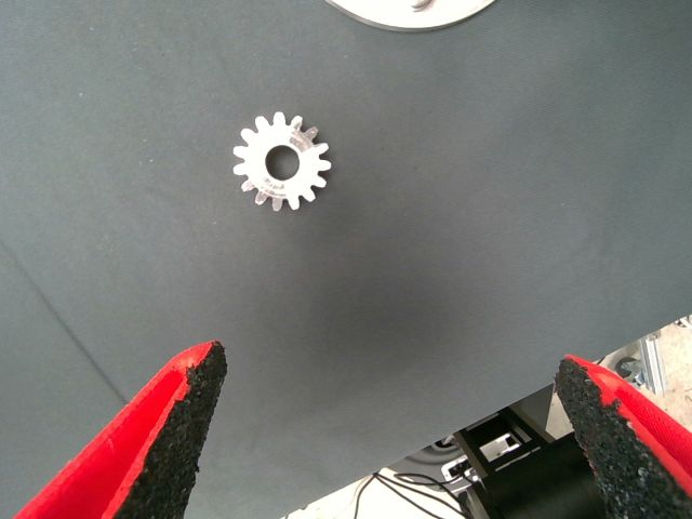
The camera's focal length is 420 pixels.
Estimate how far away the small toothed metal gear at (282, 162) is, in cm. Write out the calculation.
Actual size ≈ 3.8 cm
Edges: (241, 131), (313, 186)
Size in the image = √((313 - 241)² + (186 - 131)²) = 91 px
Depth = focal length × actual size / size in the image = 420 × 3.8 / 91 = 17.5 cm
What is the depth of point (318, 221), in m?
0.212
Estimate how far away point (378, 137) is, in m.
0.206
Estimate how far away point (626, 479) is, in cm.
7.4
